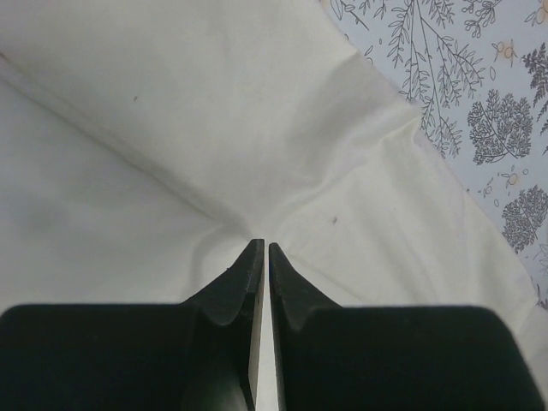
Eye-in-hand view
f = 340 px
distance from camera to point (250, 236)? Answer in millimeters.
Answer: The range from the camera to point (250, 236) is 199 mm.
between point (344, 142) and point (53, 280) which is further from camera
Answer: Of point (344, 142) and point (53, 280), the more remote from the camera is point (344, 142).
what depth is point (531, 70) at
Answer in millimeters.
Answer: Point (531, 70) appears at a camera distance of 237 mm.
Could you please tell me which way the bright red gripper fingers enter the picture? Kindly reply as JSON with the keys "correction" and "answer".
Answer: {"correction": "The gripper fingers are black, not bright red.", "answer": "They enter from the bottom edge of the picture."}
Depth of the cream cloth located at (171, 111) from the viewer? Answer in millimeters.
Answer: In this image, the depth of the cream cloth located at (171, 111) is roughly 165 mm.
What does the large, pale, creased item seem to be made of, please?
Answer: It seems to be made of soft fabric.
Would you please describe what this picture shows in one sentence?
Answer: Two dark gripper fingers reach in from the bottom over a creased, off-white cloth, with a pale surface printed with plants showing at the upper right.
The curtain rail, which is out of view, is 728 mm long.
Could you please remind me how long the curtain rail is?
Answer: It is 728 mm long.
